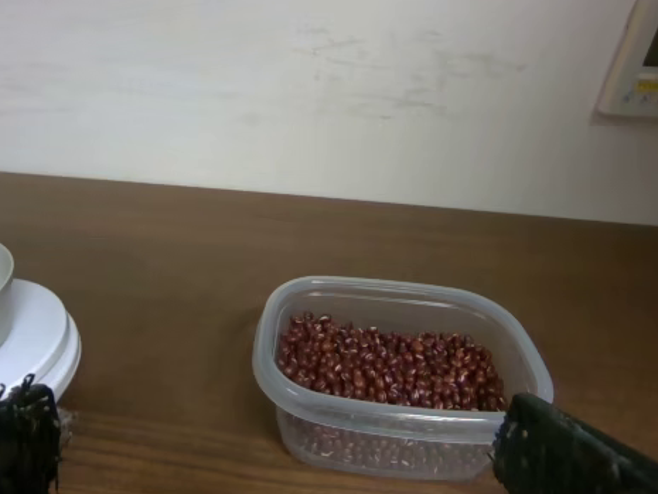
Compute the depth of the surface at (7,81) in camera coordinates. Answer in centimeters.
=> 54.5 cm
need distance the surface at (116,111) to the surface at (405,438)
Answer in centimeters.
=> 53.4 cm
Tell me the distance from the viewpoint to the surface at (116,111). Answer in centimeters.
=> 56.7 cm
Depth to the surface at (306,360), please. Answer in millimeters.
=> 275 mm
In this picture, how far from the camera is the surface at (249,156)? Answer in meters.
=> 0.600 m
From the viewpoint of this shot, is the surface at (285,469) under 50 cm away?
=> Yes
